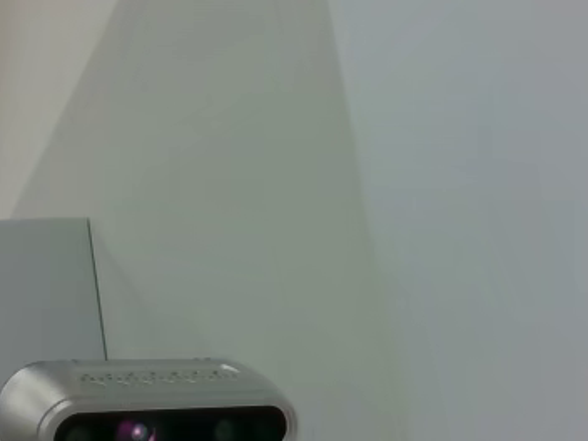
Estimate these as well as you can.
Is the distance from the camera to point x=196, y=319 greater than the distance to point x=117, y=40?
Nope
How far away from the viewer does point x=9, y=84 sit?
2.95 m
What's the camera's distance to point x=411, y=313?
0.86 m
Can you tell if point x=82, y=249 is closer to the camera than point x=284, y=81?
Nope
